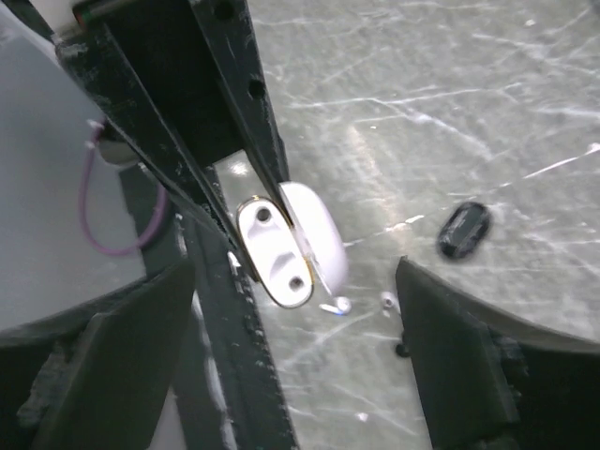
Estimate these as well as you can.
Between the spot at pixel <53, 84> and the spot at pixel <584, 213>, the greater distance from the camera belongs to the spot at pixel <53, 84>.
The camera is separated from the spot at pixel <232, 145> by 20.5 centimeters.
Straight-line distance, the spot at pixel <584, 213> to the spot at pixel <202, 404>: 45.8 centimeters.
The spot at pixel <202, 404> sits 39.8 centimeters from the camera.
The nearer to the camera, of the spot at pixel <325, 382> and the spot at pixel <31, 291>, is the spot at pixel <325, 382>.
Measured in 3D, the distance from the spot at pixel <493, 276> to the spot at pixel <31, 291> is 55.8 centimeters.
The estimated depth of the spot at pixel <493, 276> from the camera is 38.7 centimeters.
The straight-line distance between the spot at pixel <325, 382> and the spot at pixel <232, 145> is 28.6 centimeters.
